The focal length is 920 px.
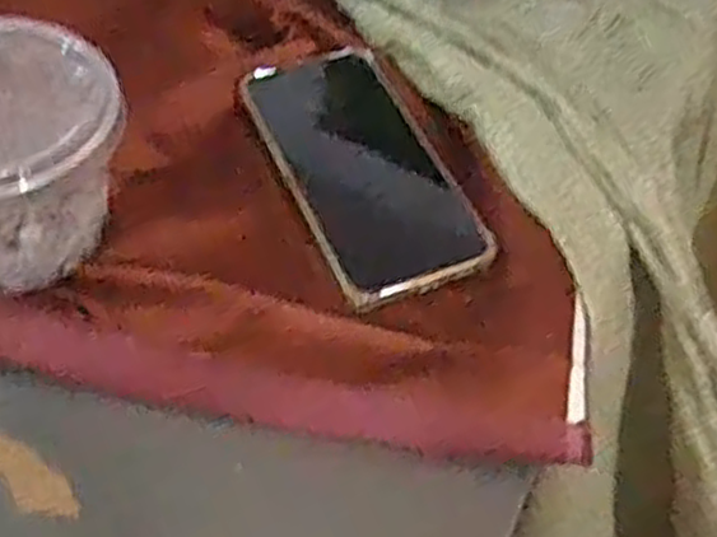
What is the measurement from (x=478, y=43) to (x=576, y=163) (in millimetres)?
94

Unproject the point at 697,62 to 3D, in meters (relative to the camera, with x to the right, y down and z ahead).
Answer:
(0.209, -0.127, 0.564)

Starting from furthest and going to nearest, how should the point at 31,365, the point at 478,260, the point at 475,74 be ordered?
the point at 475,74 → the point at 478,260 → the point at 31,365

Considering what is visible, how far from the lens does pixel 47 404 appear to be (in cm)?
38.1

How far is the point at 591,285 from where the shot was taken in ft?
1.417

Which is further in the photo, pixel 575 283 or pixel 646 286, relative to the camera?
pixel 646 286

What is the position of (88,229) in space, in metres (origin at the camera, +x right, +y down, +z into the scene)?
(-0.125, -0.018, 0.426)

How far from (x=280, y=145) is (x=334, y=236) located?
70 mm

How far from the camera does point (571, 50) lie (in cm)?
53.3

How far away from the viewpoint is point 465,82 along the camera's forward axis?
477 millimetres

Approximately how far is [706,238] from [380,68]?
33.9 cm

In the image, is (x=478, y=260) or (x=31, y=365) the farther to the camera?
(x=478, y=260)

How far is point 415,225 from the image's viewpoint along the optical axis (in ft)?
1.449

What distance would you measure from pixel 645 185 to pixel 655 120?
0.211ft

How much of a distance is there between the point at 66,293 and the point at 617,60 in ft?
1.101

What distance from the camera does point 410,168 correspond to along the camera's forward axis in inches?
18.30

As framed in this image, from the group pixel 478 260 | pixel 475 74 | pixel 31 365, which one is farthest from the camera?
pixel 475 74

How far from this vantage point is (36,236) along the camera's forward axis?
402 mm

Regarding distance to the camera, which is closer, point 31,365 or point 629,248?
point 31,365

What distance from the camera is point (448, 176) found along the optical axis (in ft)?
1.520

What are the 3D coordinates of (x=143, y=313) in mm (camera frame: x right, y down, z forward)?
(-96, 20, 408)

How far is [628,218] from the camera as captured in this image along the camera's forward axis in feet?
1.508

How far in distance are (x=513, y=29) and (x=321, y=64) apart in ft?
0.384
